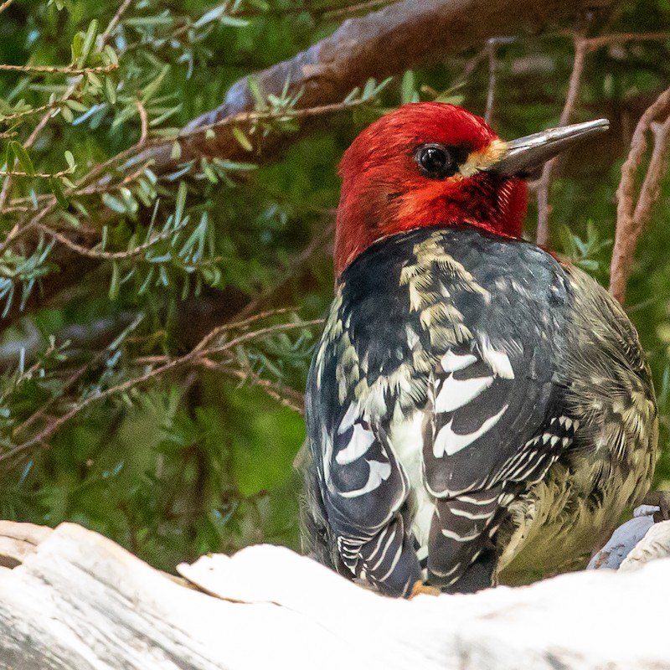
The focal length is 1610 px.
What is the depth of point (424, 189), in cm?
51.0
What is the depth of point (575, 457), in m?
0.440
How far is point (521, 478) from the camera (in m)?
0.419
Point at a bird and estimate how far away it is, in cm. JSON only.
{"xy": [466, 372], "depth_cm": 43.2}
